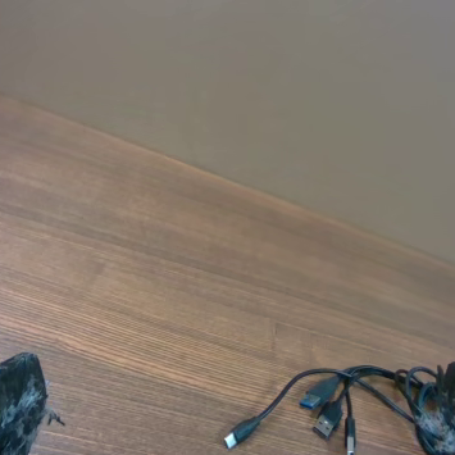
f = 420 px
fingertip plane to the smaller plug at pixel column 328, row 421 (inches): 5.7
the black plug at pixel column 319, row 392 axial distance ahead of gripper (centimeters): 16.6
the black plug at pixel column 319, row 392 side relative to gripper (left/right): right
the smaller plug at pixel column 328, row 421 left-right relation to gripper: right
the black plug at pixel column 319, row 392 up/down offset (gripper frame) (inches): down by 7.3
